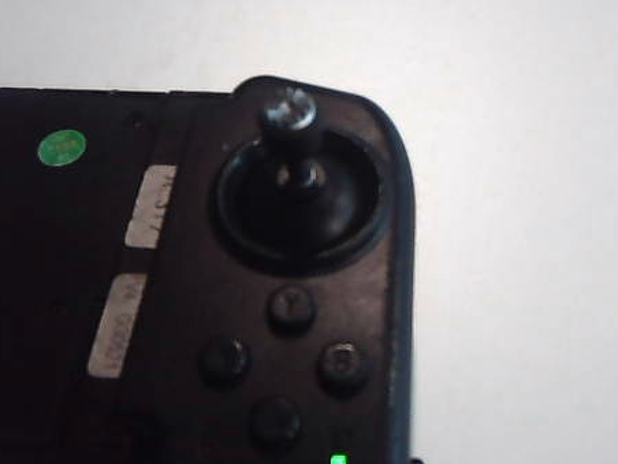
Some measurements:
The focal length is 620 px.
> Give me the range from the camera to the spot at pixel (257, 242). Tell me briefly.
Maybe 0.10 meters.
> So how far away from us is the spot at pixel (249, 444) in this picture? Answer in a sentence.
I'd say 0.09 meters.
> camera to the spot at pixel (190, 41) distance pls
Answer in a sentence.
The camera is 0.20 meters from the spot at pixel (190, 41).
